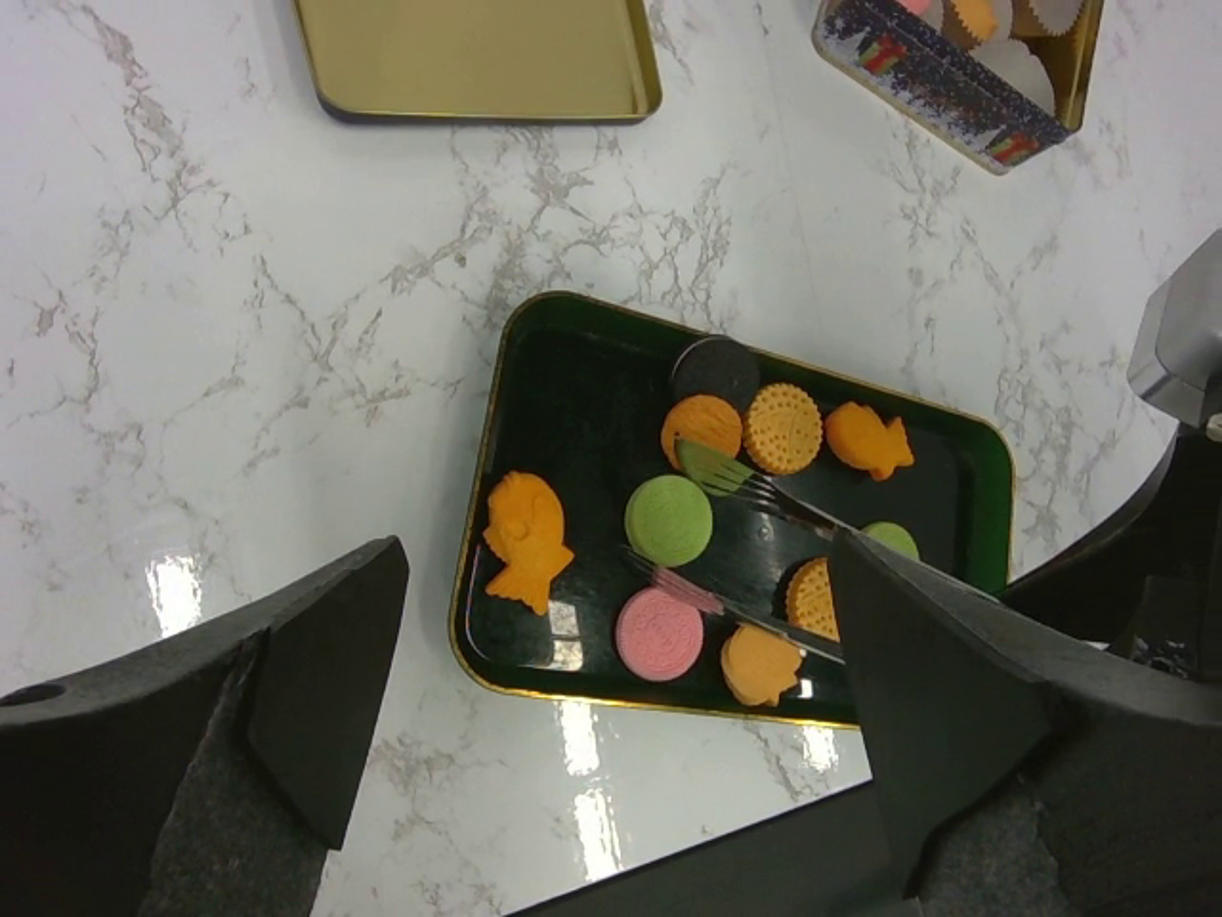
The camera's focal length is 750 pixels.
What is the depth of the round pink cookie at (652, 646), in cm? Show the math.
True size ≈ 3.9 cm
Edge pixels: (638, 674), (677, 601)
Size in pixels = √((677 - 638)² + (674 - 601)²) = 83 px
Depth = focal length · true size / size in pixels = 750 · 3.9 / 83 = 35.2 cm
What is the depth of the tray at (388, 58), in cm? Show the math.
True size ≈ 17.3 cm
Edge pixels: (310, 61), (655, 61)
Size in pixels = 655 - 310 = 345 px
Depth = focal length · true size / size in pixels = 750 · 17.3 / 345 = 37.6 cm
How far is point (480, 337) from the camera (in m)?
0.353
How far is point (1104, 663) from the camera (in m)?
0.083
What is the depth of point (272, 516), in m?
0.310
